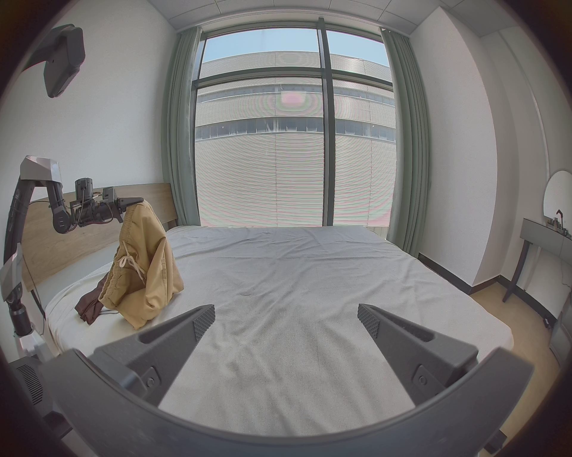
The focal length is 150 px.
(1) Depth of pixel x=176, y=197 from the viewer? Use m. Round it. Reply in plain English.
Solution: 1.4 meters.
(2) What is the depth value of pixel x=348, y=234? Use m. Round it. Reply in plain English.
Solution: 1.2 meters from the camera.
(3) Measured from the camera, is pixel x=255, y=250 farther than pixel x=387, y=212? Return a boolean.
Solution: false
